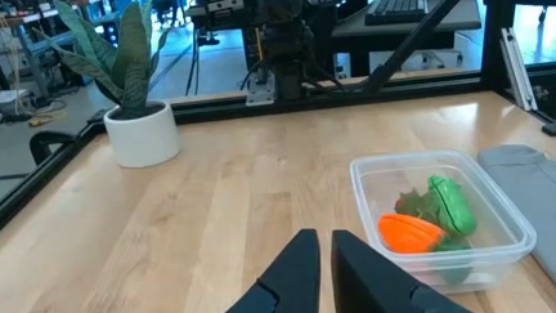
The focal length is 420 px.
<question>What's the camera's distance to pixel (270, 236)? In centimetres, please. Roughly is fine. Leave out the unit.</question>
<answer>42</answer>
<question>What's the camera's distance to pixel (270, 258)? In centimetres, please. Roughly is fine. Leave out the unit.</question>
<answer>39</answer>
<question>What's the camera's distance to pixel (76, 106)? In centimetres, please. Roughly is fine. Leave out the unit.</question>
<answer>422</answer>
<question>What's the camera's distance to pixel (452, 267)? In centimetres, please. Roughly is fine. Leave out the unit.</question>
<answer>29</answer>
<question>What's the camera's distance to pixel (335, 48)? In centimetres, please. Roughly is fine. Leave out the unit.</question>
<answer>109</answer>
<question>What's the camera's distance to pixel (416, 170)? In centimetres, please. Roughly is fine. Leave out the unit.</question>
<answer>43</answer>
